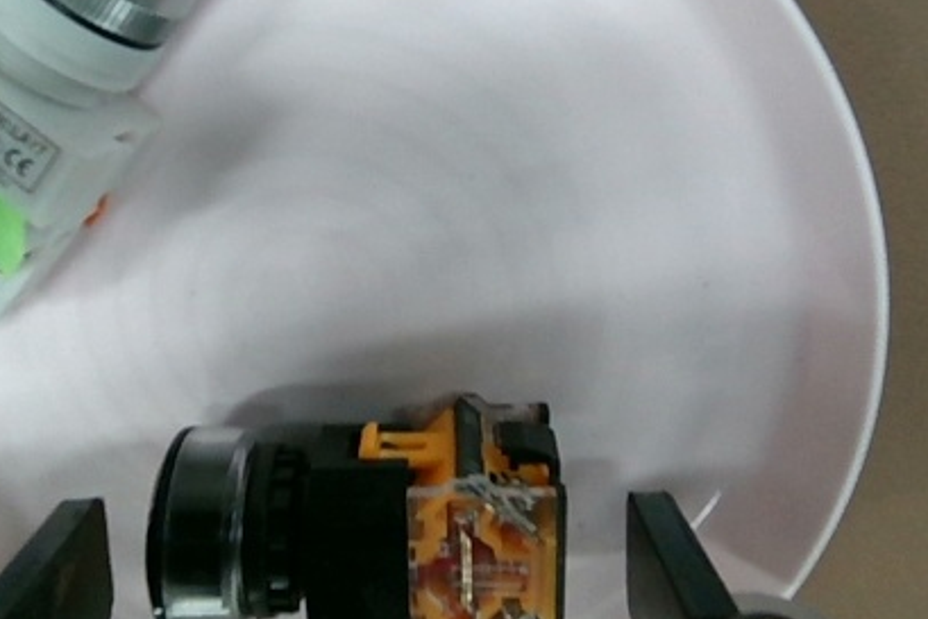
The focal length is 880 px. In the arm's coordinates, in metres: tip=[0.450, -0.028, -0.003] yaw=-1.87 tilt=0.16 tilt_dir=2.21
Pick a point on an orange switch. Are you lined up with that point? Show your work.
Orange switch: pixel (355, 554)
Where the gripper would land: (366, 511)
Error right in the image ≈ 0.002 m
Error up in the image ≈ 0.008 m, ignoring height (the point only appears below the landing spot because of the viewpoint)
Image right, in the arm's axes = (cos(yaw), sin(yaw)) = (cos(-1.87), sin(-1.87)) = (-0.295, -0.956)
Image up, in the arm's axes = (-sin(yaw), cos(yaw)) = (0.956, -0.295)
Move = error right × image right + error up × image up = 0.002 × (-0.295, -0.956) + 0.008 × (0.956, -0.295) = (0.007, -0.004) m
New position = tip + move = (0.450, -0.028) + (0.007, -0.004) = (0.457, -0.032) m
Distance to move = √(0.007² + (-0.004)²) = 0.008 m
Lined up (within 0.02 m)? 0.008 < 0.02, so yes
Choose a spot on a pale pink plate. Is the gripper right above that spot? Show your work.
Pale pink plate: pixel (488, 100)
Where the gripper would land: (366, 511)
Error right in the image ≈ 0.022 m
Error up in the image ≈ 0.077 m
Image right, in the arm's axes = (cos(yaw), sin(yaw)) = (cos(-1.87), sin(-1.87)) = (-0.295, -0.956)
Image up, in the arm's axes = (-sin(yaw), cos(yaw)) = (0.956, -0.295)
Move = error right × image right + error up × image up = 0.022 × (-0.295, -0.956) + 0.077 × (0.956, -0.295) = (0.067, -0.044) m
New position = tip + move = (0.450, -0.028) + (0.067, -0.044) = (0.517, -0.072) m
Distance to move = √(0.067² + (-0.044)²) = 0.080 m
Lined up (within 0.02 m)? 0.080 ≥ 0.02, so no
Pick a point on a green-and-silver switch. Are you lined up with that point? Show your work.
Green-and-silver switch: pixel (12, 132)
Where the gripper would land: (366, 511)
Error right in the image ≈ -0.044 m
Error up in the image ≈ 0.076 m
Image right, in the arm's axes = (cos(yaw), sin(yaw)) = (cos(-1.87), sin(-1.87)) = (-0.295, -0.956)
Image up, in the arm's axes = (-sin(yaw), cos(yaw)) = (0.956, -0.295)
Move = error right × image right + error up × image up = -0.044 × (-0.295, -0.956) + 0.076 × (0.956, -0.295) = (0.086, 0.020) m
New position = tip + move = (0.450, -0.028) + (0.086, 0.020) = (0.536, -0.008) m
Distance to move = √(0.086² + 0.020²) = 0.088 m
Lined up (within 0.02 m)? 0.088 ≥ 0.02, so no
